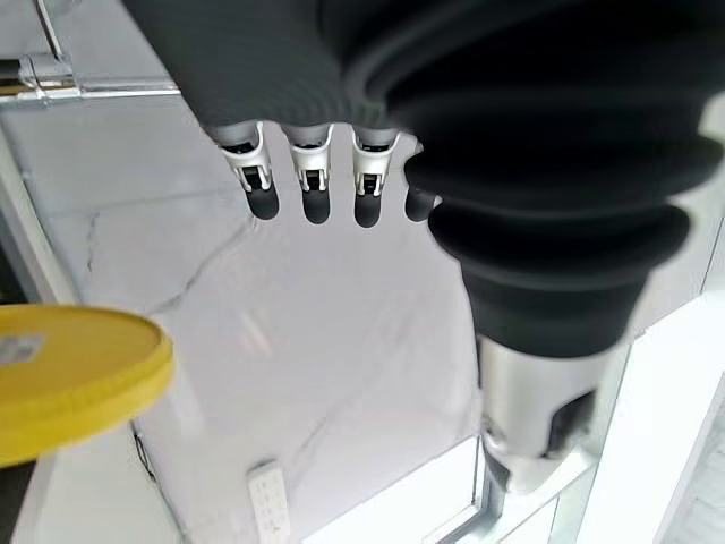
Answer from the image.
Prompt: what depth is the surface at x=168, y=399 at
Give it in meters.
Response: roughly 0.601m

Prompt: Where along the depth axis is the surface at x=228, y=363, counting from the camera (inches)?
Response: roughly 25.1in

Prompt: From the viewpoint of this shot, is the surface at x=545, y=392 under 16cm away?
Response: yes

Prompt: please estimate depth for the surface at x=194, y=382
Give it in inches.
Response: roughly 24.2in

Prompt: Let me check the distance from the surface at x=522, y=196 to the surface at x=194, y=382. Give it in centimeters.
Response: roughly 67.5cm

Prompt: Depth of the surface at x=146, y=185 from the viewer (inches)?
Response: roughly 19.6in

